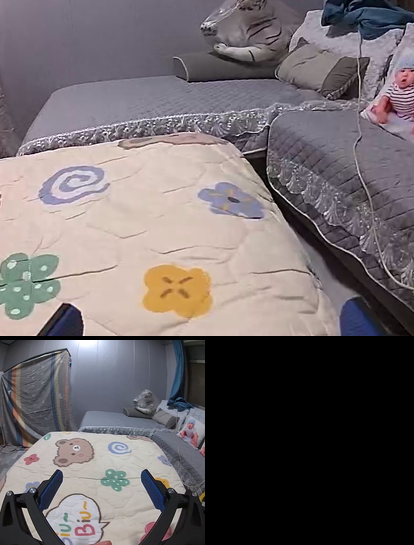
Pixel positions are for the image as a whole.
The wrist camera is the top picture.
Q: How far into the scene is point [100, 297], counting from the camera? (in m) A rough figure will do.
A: 0.26 meters or so.
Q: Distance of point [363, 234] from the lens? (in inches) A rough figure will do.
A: It's roughly 31 inches from the lens.
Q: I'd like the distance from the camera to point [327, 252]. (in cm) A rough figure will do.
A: Estimated at 111 centimeters.
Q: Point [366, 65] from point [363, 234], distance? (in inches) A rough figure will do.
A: Looks like 40 inches.
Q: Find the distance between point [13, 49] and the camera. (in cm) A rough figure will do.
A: Its depth is about 161 centimeters.
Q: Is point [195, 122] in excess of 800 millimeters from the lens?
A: Yes
